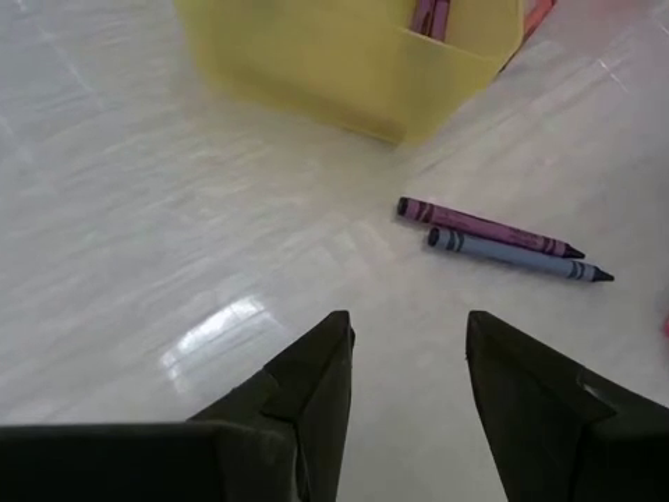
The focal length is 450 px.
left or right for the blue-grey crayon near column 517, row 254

Right

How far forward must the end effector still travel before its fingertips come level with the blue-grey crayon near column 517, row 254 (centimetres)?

Approx. 9.2 cm

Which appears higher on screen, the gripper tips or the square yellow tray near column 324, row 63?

The square yellow tray near column 324, row 63

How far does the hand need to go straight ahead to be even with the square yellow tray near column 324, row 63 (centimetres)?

Approx. 9.1 cm

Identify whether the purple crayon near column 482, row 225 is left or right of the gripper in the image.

Right

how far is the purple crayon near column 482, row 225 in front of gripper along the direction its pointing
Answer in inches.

Approx. 3.8 in

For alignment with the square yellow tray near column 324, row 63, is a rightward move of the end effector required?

No

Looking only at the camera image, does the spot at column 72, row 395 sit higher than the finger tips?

No

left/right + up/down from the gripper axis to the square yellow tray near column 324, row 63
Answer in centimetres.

2.7 cm left and 6.6 cm up

